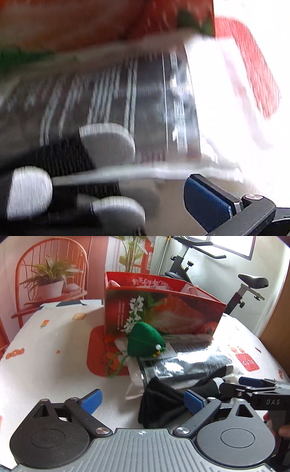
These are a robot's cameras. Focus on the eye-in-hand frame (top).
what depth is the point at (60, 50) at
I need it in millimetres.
About 291 mm.
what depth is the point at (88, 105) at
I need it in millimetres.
About 210 mm.
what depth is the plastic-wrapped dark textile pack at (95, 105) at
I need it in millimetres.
About 207 mm.
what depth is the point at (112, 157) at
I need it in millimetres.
About 176 mm.
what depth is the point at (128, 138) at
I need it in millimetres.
About 176 mm.
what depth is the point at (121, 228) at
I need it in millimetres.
About 136 mm.
